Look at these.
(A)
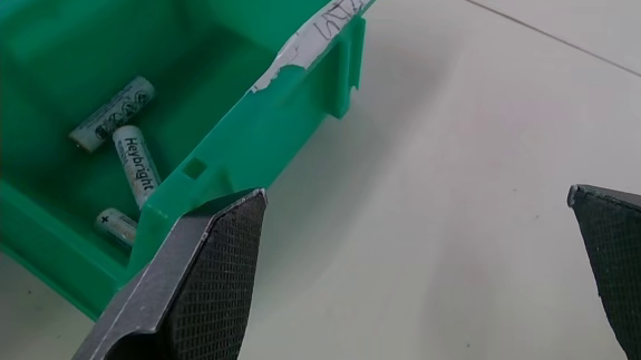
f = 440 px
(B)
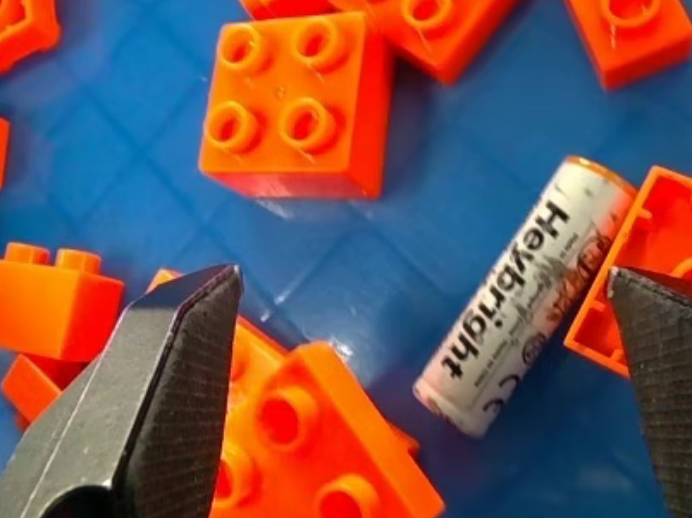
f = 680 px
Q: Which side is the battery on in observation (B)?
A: right
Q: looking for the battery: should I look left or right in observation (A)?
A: left
